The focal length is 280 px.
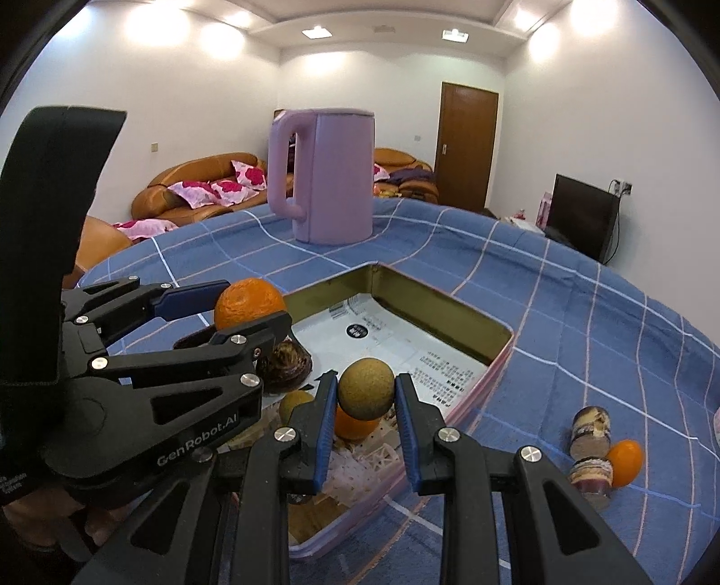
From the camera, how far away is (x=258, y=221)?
44.6 cm

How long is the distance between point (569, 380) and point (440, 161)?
4267mm

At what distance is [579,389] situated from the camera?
0.187m

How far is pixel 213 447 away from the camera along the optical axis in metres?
0.073

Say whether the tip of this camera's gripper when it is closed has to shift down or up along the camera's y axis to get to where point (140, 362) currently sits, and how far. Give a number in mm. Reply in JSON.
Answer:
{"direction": "up", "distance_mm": 18}

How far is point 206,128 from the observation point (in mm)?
2309

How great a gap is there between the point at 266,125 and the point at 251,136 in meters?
0.442

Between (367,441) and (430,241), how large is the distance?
0.333 m

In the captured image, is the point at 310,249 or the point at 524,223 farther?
the point at 524,223

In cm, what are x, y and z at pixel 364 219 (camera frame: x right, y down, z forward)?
(0.1, -14.5, 42.8)

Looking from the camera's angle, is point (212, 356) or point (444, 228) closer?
point (212, 356)

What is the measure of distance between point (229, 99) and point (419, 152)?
282.9 centimetres

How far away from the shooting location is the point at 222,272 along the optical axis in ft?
1.059

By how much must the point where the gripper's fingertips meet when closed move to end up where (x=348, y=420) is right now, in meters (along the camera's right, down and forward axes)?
(-0.009, 0.025, 0.015)

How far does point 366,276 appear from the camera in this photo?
0.265 m

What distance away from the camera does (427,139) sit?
3.488m

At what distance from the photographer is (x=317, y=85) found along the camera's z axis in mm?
3217

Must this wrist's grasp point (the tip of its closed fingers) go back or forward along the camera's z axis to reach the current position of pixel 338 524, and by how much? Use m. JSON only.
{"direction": "back", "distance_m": 0.049}

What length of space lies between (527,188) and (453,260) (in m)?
2.901

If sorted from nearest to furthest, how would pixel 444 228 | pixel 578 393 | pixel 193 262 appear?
pixel 578 393
pixel 193 262
pixel 444 228

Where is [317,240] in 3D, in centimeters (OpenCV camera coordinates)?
(-7.1, -10.7, 41.2)

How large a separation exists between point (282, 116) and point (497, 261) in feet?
1.162

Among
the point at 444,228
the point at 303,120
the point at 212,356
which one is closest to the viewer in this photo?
the point at 212,356

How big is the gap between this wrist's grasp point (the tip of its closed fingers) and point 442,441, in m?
0.061

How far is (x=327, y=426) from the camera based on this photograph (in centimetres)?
8.8

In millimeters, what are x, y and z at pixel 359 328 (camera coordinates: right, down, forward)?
(-4, 17, 248)
